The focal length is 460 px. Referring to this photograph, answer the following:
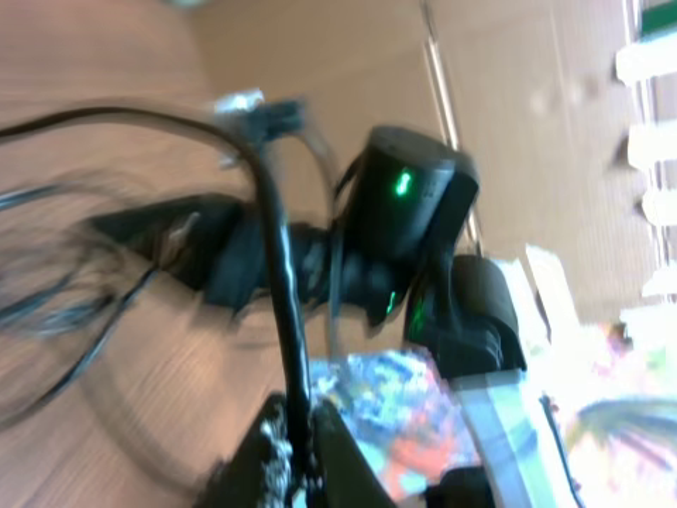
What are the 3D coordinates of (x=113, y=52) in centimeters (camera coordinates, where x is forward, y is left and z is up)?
(66.3, 33.8, 30.2)

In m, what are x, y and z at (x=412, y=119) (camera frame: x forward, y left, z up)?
(0.868, -0.137, 0.252)

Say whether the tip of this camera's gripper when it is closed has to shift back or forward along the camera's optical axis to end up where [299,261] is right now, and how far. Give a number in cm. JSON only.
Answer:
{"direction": "forward", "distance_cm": 17.6}

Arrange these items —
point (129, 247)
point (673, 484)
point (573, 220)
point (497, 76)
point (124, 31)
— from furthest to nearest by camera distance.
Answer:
point (673, 484) → point (573, 220) → point (497, 76) → point (124, 31) → point (129, 247)

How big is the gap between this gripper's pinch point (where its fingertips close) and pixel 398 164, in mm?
174

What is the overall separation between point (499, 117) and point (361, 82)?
0.26 metres

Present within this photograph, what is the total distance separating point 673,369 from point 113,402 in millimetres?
999

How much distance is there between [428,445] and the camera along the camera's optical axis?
1.14 m

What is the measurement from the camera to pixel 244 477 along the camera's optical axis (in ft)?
0.20

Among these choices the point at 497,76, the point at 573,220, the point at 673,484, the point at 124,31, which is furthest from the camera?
the point at 673,484

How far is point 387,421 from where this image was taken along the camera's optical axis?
3.754 feet

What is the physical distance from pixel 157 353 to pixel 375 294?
0.45 m

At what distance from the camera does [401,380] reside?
110.1 cm

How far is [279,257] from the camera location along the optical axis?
0.321ft

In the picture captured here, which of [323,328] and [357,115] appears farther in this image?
[323,328]

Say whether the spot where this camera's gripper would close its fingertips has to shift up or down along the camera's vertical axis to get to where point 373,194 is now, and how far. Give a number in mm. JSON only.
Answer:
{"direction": "up", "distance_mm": 67}

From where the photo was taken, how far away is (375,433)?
45.79 inches

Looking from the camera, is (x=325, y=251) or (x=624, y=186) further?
(x=624, y=186)

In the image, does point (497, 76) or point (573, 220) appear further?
point (573, 220)

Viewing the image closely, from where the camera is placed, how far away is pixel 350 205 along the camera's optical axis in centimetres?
27.4

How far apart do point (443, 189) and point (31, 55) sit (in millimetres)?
542

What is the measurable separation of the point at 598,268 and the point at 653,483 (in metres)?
0.51

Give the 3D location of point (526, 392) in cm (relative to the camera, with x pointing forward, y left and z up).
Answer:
(31.0, -12.4, -9.2)

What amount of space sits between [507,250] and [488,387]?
2.170 feet

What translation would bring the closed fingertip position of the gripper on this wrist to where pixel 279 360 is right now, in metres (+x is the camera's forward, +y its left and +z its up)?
(0.878, 0.118, -0.193)

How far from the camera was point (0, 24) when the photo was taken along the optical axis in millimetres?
491

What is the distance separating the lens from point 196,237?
0.829 ft
